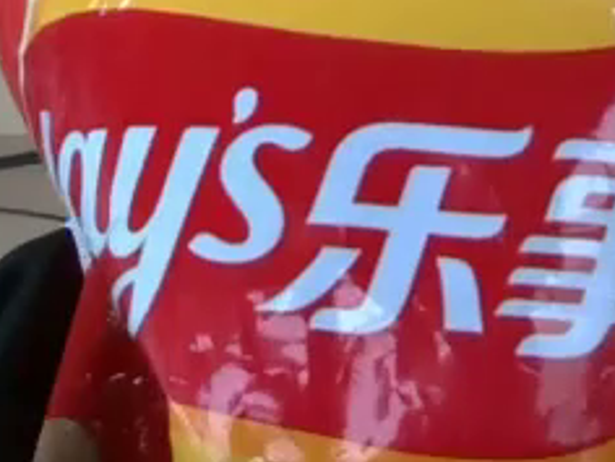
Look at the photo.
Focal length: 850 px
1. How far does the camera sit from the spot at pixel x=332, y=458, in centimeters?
It's about 7.3 cm away.
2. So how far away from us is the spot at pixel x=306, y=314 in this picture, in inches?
Maybe 2.9 in.
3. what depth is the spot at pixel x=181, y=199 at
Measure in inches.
About 3.0 in from the camera.
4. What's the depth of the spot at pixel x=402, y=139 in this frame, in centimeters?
The depth is 7.4 cm.
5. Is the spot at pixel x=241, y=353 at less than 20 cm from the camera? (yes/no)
yes
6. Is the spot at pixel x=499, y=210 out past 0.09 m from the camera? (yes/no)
no
